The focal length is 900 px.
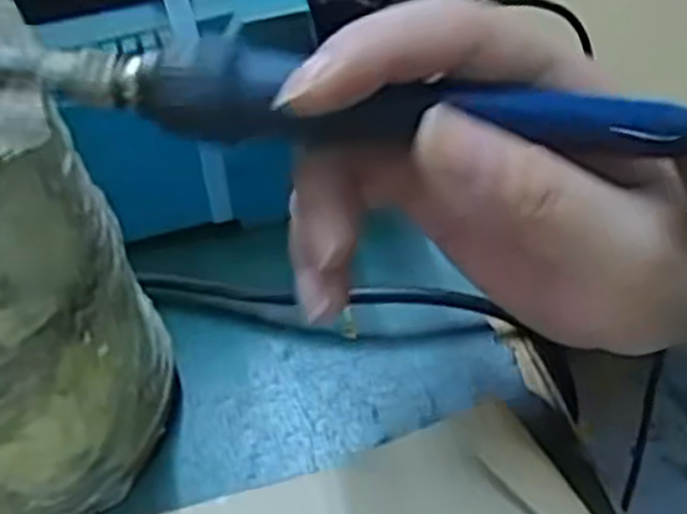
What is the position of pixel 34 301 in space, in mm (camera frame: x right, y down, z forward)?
(-73, 11, 233)

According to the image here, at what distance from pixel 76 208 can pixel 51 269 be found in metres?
0.017

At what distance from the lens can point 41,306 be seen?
0.235 metres

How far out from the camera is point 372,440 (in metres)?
0.297

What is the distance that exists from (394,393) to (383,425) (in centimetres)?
1.3

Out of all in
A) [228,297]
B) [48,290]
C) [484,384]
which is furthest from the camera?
[228,297]

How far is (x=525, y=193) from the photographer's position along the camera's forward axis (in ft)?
0.634

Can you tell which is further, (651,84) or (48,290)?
(651,84)

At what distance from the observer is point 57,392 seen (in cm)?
25.3

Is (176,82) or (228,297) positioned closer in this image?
(176,82)

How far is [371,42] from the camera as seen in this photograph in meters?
0.187

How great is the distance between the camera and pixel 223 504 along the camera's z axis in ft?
0.933

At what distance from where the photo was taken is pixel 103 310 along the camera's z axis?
258 millimetres

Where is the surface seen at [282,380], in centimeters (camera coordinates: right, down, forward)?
(-2.0, 4.3, 31.8)

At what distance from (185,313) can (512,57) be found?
18.0 cm

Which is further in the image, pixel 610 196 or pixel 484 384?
pixel 484 384

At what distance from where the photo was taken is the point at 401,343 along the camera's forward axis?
32.7 centimetres

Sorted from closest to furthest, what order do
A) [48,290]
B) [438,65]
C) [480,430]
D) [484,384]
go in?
[438,65] → [48,290] → [480,430] → [484,384]

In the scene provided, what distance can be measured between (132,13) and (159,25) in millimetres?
12

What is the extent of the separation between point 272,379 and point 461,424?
2.86 inches

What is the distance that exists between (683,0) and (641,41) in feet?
0.166

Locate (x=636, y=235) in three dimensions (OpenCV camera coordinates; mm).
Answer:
(68, -5, 203)

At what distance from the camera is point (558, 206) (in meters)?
0.196
